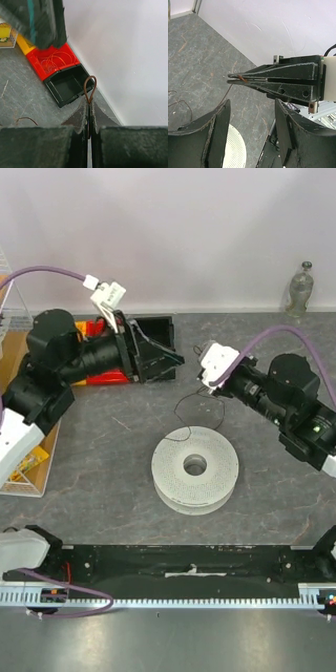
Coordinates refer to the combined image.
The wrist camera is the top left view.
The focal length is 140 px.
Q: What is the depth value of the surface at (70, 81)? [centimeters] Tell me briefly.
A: Maybe 62.0 cm.
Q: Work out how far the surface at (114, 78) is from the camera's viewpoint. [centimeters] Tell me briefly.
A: Maybe 66.7 cm.
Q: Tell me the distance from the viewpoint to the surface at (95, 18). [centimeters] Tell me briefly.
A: That's 64.8 cm.
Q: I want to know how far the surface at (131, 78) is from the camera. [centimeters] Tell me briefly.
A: Maybe 60.9 cm.
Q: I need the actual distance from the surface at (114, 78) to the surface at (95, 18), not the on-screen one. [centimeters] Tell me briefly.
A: That's roughly 30.4 cm.
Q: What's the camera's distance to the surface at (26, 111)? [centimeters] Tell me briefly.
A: Depth: 45.1 cm.
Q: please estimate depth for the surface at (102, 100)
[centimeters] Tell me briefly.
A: Roughly 67.9 cm.
